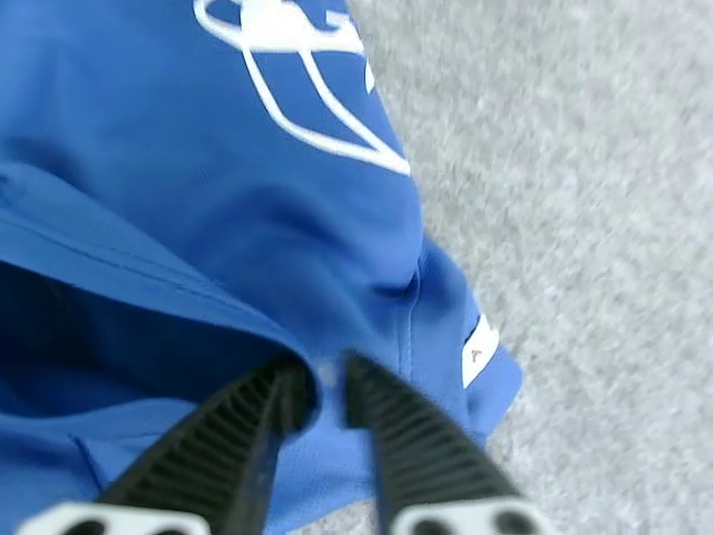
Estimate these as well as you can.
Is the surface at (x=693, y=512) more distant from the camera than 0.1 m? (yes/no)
yes
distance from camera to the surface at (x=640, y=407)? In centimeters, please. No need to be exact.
~23 cm
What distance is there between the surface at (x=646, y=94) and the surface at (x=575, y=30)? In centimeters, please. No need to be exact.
~5 cm
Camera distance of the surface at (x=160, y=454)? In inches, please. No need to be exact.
~3 in
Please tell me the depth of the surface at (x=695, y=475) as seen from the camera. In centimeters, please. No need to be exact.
~23 cm
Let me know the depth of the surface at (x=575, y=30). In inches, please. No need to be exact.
~10 in
